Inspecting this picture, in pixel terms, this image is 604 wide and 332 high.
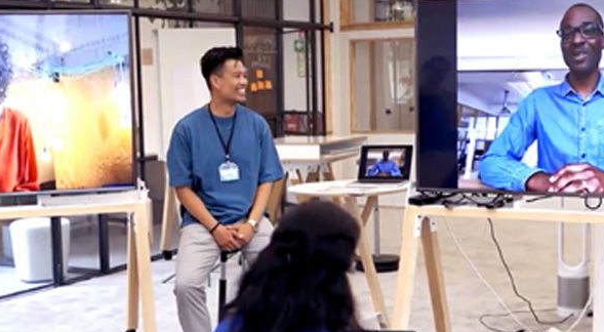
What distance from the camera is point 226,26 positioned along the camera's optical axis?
28.4ft

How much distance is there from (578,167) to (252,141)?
145 cm

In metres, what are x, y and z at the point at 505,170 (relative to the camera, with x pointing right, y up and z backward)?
(0.84, -0.02, -4.20)

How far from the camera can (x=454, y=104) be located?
4272 millimetres

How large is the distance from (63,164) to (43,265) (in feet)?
7.52

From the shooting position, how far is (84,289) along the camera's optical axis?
21.4ft

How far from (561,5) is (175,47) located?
4124 millimetres

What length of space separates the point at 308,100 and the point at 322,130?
1.16 ft

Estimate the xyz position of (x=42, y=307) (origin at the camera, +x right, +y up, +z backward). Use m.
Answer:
(-1.58, -0.86, -6.00)

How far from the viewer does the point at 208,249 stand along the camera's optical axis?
14.7 feet

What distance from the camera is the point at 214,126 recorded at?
458 cm

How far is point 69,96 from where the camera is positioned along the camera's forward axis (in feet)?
14.9

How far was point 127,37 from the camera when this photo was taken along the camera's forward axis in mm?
4587

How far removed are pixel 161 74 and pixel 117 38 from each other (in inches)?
118

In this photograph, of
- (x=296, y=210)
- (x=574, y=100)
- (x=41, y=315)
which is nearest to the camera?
(x=296, y=210)

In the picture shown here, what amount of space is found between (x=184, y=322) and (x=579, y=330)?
2.16 meters

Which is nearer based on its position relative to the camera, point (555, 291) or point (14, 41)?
point (14, 41)

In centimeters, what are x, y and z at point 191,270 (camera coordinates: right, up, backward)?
(-49, -46, -442)

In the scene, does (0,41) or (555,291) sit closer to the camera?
(0,41)

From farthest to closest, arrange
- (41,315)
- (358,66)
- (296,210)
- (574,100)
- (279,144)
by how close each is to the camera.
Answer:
1. (358,66)
2. (279,144)
3. (41,315)
4. (574,100)
5. (296,210)

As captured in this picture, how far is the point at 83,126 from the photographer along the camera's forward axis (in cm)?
456

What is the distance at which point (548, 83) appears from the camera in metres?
4.07

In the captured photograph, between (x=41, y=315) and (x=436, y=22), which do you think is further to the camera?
(x=41, y=315)
